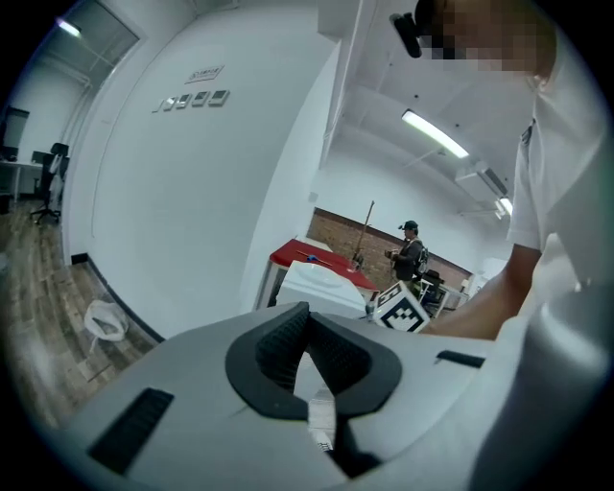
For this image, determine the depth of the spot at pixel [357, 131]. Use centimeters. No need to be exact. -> 243 cm
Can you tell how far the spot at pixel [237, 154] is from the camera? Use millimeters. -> 476 mm
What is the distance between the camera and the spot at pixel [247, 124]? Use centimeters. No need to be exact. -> 46 cm
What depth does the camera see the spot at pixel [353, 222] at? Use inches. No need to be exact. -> 120 in
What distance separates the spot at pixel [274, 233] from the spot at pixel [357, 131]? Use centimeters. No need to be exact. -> 293 cm
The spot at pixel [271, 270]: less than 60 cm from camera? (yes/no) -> No
